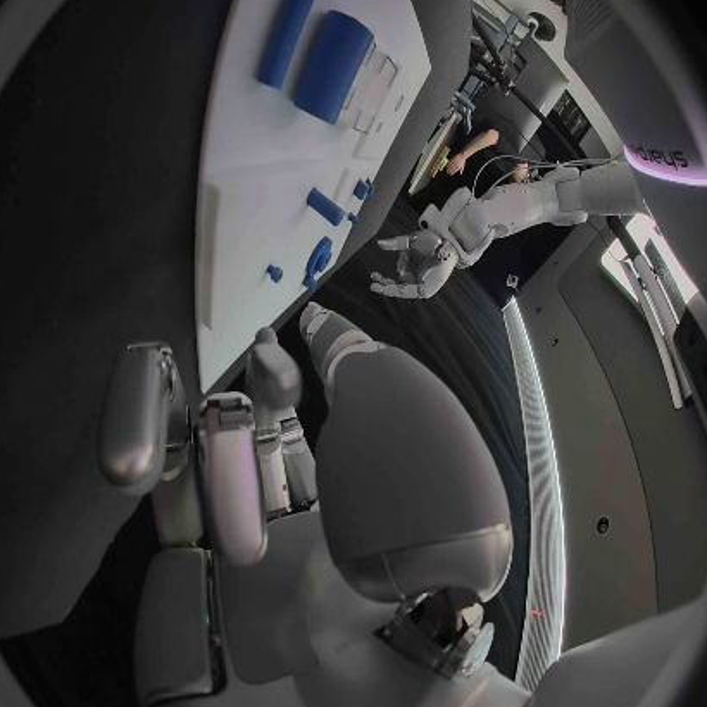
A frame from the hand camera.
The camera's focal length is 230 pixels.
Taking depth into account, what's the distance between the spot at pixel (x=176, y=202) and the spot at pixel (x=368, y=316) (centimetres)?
105.7 cm
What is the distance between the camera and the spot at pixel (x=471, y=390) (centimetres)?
146.4 cm
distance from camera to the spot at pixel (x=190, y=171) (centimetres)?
9.3 cm
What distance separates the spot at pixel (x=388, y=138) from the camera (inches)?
12.8 in
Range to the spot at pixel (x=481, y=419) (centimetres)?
138.3 cm
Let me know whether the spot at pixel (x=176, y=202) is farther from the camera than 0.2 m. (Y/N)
N
